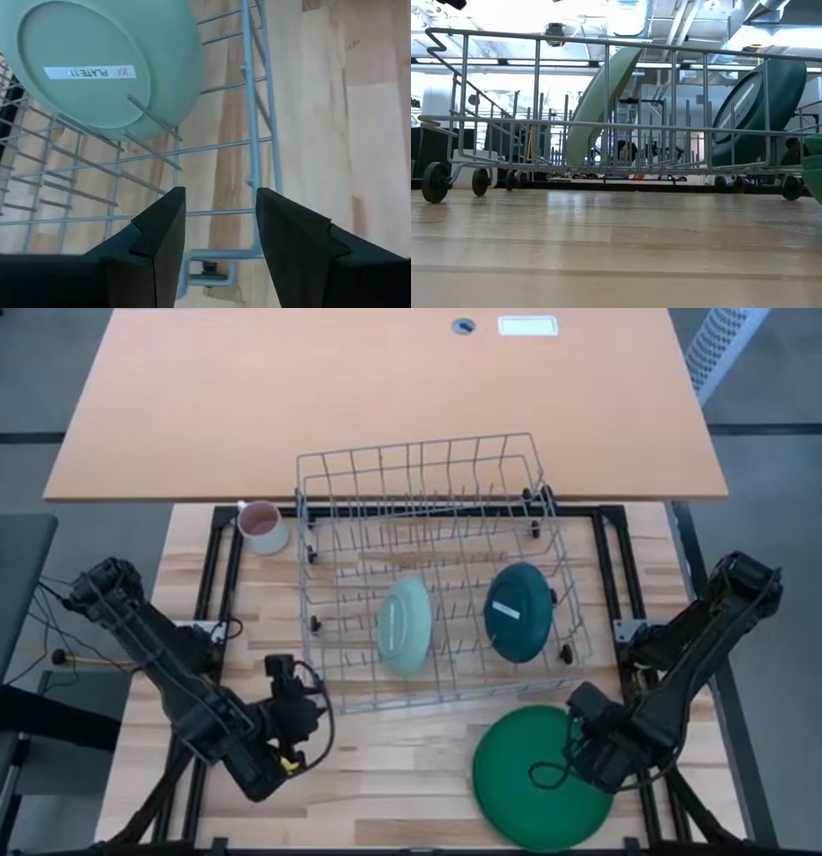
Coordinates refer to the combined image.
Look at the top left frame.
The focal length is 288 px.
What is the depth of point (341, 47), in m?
0.309
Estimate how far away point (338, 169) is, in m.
0.272
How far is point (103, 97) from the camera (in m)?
0.249
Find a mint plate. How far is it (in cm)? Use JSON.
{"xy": [99, 64], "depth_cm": 22.9}
